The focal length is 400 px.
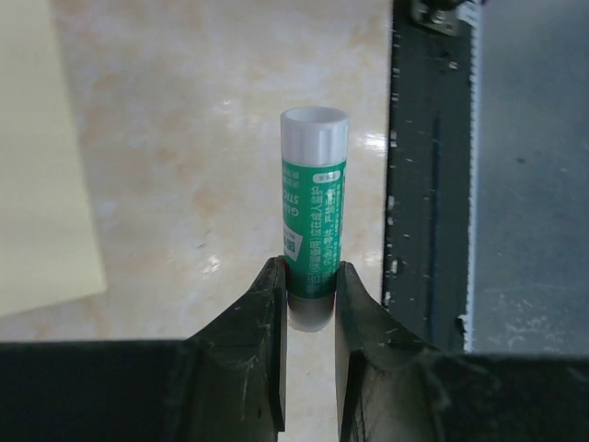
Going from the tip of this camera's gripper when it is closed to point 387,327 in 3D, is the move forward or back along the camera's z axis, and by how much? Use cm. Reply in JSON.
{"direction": "back", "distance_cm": 6.5}

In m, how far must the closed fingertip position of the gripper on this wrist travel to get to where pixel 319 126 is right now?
0.062

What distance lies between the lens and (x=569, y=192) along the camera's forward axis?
1.782 feet

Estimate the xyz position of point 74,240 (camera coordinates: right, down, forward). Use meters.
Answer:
(-0.143, 0.013, 0.263)

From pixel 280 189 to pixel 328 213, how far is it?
21.8cm

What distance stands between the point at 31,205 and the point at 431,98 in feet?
1.217

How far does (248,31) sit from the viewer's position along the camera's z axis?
0.323m

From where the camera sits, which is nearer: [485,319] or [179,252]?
[179,252]

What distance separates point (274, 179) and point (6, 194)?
0.181 metres

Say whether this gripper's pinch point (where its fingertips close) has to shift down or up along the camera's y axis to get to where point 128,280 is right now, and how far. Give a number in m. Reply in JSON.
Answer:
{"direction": "down", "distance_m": 0.022}

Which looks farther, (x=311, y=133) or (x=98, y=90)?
(x=98, y=90)

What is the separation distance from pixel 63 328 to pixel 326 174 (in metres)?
0.230

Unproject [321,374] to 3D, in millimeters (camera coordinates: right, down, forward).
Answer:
(24, 136, 352)

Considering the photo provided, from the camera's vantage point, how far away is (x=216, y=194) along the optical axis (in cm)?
30.9

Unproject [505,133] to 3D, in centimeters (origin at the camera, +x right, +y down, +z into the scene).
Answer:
(26.0, -10.8, 47.6)

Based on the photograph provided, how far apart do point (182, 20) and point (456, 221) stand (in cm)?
33.1

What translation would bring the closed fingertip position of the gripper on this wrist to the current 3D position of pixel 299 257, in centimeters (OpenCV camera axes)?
(-0.5, -0.8, -2.3)

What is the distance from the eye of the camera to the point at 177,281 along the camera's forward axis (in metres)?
0.294

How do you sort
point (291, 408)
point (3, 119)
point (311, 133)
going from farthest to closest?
1. point (291, 408)
2. point (3, 119)
3. point (311, 133)

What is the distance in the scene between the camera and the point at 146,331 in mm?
283

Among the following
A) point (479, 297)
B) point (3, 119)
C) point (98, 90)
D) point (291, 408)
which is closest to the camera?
point (3, 119)

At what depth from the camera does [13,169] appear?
24.8 cm

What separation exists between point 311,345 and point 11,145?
10.36 inches

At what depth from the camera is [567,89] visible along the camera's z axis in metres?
0.545

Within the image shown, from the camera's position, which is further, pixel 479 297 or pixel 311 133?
pixel 479 297

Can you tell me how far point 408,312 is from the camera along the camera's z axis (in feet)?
1.309

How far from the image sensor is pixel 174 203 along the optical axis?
294mm
